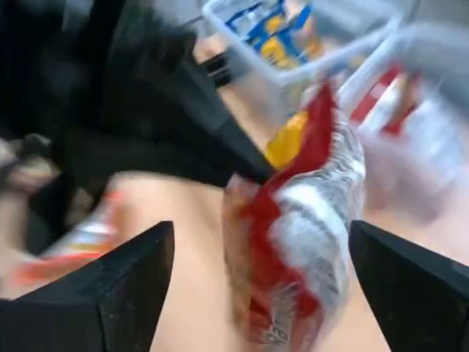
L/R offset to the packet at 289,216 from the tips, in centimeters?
Right by 0.8 centimeters

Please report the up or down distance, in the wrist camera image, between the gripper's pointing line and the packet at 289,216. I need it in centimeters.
Up by 0.4 centimeters

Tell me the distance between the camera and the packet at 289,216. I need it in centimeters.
11.2 centimeters

